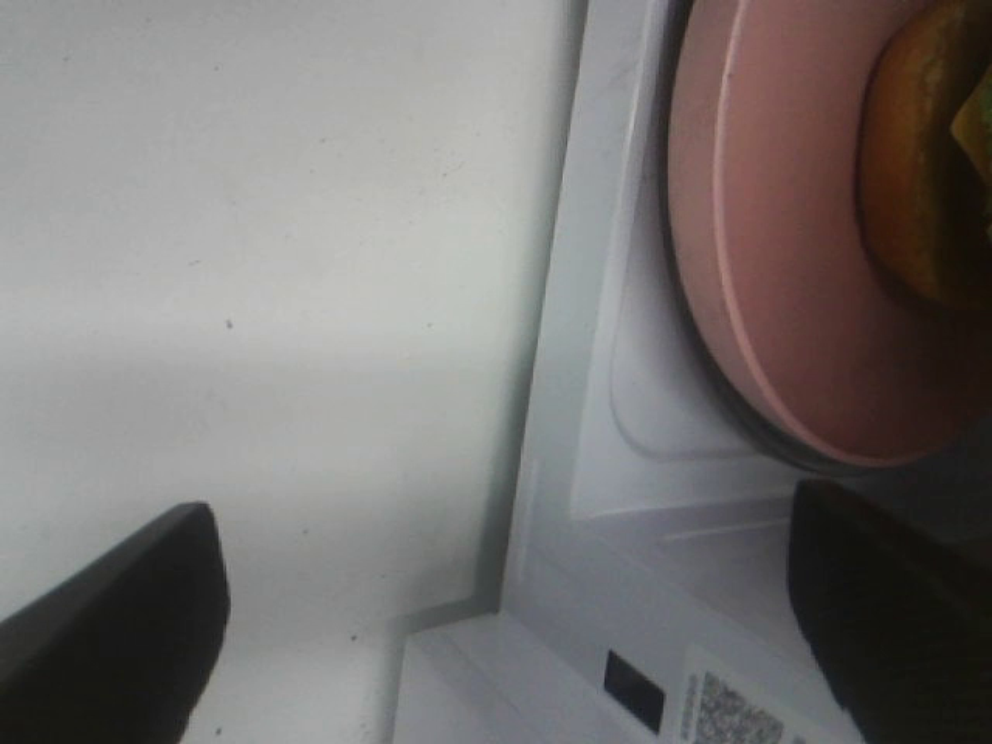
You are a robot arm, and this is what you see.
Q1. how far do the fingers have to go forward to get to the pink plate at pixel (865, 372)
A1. 15.0 cm or so.

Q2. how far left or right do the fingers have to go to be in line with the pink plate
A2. 12.5 cm right, approximately.

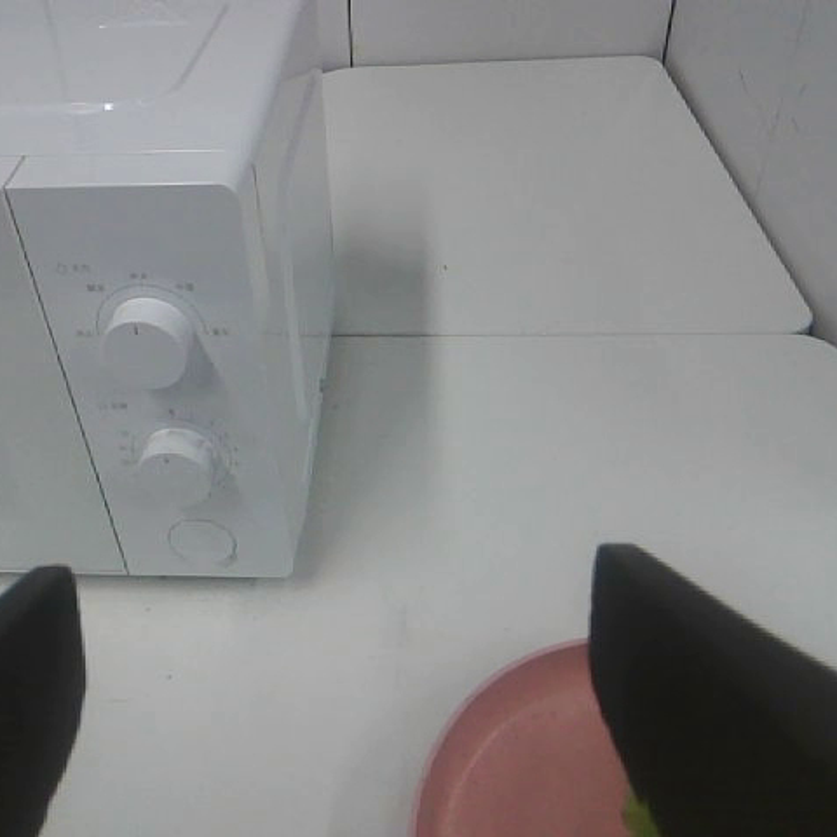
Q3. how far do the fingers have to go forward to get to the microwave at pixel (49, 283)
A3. 25.0 cm or so.

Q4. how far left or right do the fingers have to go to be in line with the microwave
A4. 10.9 cm left, approximately.

